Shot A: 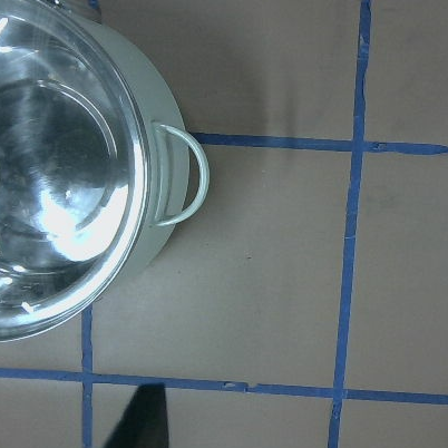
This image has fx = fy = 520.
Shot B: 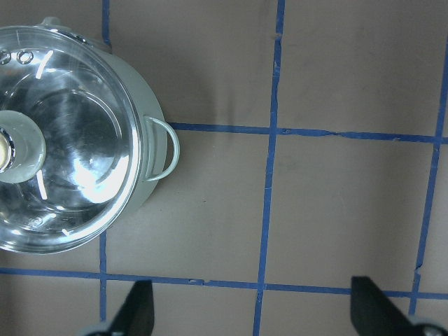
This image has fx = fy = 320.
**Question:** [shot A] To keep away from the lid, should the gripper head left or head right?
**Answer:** right

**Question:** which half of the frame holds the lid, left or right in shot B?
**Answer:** left

